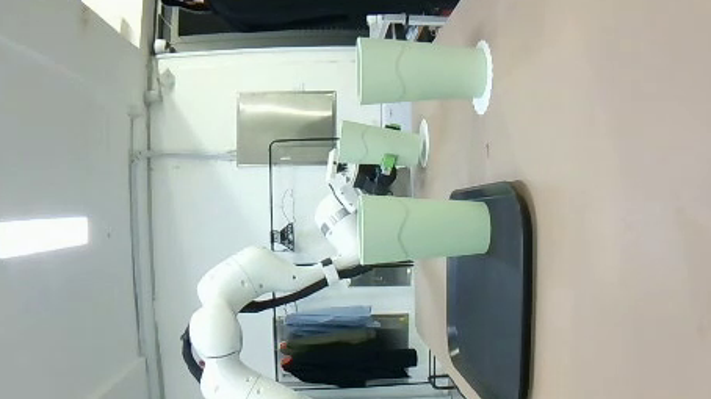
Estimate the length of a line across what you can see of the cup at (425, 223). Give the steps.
Actual size ≈ 7.0 cm
Edge pixels: (425, 199), (425, 257)
Size in the image = 257 - 199 = 58 px
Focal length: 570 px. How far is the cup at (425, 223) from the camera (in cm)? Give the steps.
Distance = focal length · actual size / size in the image = 570 · 7.0 / 58 = 68.8 cm
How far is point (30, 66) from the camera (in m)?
2.439
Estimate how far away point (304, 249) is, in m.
4.361
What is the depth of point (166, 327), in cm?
445.2
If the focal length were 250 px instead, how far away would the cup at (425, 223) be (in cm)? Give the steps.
Distance = focal length · actual size / size in the image = 250 · 7.0 / 58 = 30.2 cm
